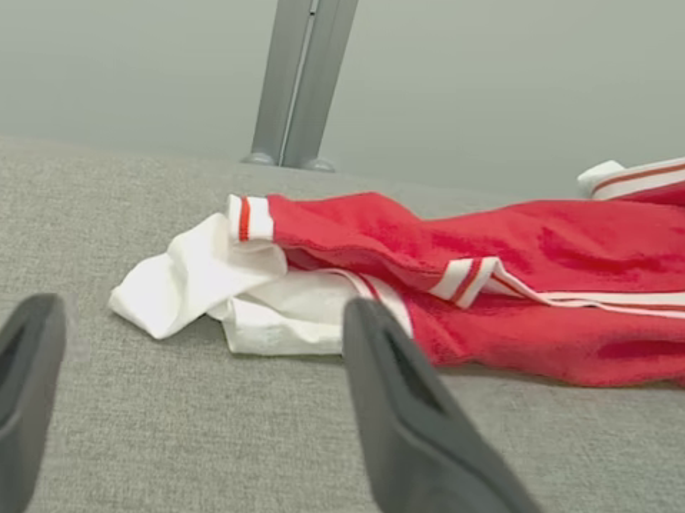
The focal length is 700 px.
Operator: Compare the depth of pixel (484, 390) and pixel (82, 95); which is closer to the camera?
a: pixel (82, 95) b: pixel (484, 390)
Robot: b: pixel (484, 390)
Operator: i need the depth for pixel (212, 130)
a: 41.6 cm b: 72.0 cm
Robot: b: 72.0 cm
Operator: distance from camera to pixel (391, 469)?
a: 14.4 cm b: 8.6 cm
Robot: b: 8.6 cm
